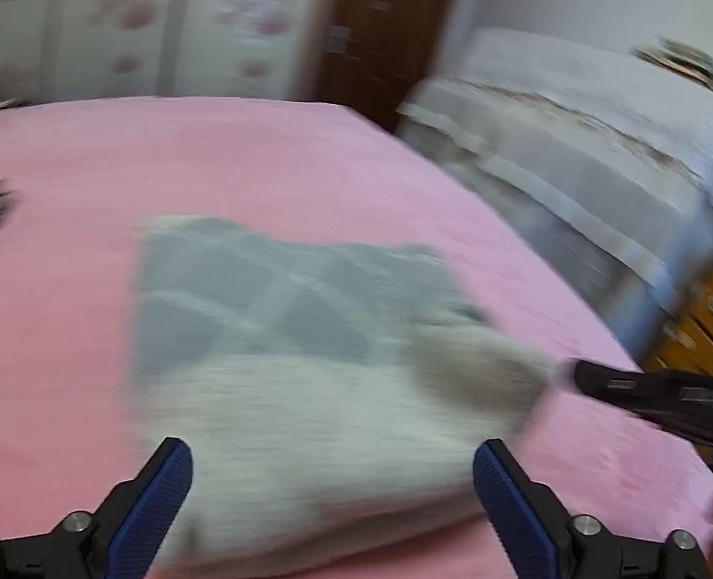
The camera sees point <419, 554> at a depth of 17.3 centimeters.
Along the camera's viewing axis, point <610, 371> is 16.6 centimeters out.
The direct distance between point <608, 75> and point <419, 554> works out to 153.5 centimeters.
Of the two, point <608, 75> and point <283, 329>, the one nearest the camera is point <283, 329>.
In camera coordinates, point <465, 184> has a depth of 141.0 centimeters.
